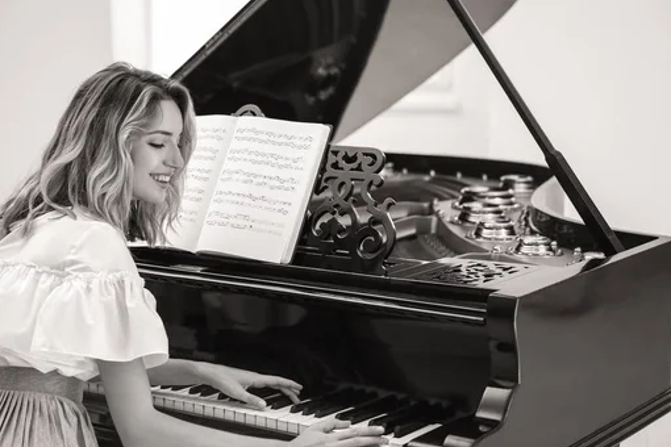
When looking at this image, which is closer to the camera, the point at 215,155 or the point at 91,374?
the point at 91,374

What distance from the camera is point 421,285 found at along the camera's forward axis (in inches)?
149

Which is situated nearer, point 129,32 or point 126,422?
point 126,422

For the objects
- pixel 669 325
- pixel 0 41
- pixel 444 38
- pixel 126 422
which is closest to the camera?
pixel 126 422

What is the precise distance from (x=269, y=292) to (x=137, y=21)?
10024 millimetres

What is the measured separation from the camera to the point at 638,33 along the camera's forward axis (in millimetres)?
12168

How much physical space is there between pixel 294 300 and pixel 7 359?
2.38ft

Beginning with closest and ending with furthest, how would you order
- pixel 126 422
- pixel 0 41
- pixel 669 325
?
1. pixel 126 422
2. pixel 669 325
3. pixel 0 41

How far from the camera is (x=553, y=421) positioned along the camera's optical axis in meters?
3.79

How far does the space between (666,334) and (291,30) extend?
1.67 m

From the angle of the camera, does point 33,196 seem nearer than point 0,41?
Yes

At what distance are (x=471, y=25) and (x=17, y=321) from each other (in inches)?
60.0

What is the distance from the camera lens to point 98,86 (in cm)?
379

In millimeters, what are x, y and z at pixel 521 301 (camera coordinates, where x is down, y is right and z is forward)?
(144, 341, 3533)

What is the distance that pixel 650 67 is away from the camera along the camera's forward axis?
40.0 feet

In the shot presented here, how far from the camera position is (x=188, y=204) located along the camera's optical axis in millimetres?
4514

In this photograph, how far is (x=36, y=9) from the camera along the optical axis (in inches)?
535

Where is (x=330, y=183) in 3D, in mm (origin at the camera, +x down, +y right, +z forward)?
(-86, -10, 4140)

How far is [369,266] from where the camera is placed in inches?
157

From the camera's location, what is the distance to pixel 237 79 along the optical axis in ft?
18.7

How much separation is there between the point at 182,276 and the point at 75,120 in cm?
73

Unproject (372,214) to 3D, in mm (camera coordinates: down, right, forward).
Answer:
(-18, 78, 4015)

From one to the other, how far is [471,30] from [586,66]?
7954 mm
